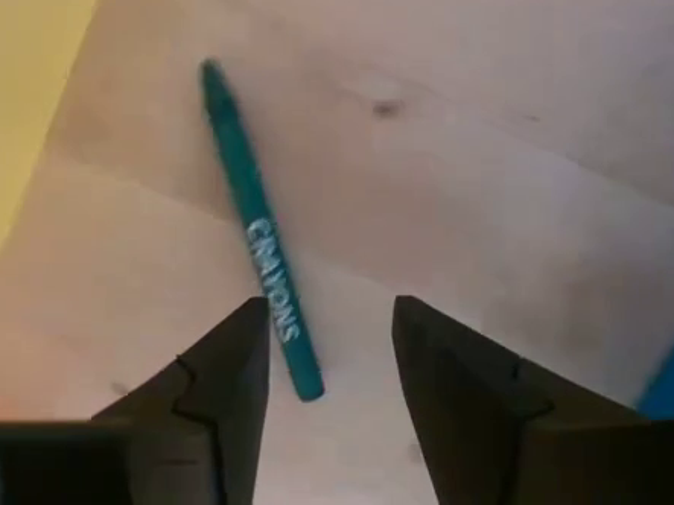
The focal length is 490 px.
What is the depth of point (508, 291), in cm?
12.9
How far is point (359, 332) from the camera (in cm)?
13.1
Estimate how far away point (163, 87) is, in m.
0.114
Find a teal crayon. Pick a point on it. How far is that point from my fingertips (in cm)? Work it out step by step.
Where the fingertips would meet: at (335, 321), depth ≈ 11.0 cm
Teal crayon: at (260, 235), depth ≈ 12.1 cm
Ahead = object depth - fingertip depth = 12.1 - 11.0 = 1.1 cm
Right of the fingertips ≈ -1.7 cm
Down from the fingertips ≈ -1.9 cm
Straight-line distance = √(ahead² + right² + down²) = √(1.1² + (-1.7)² + (-1.9)²) = 2.8 cm
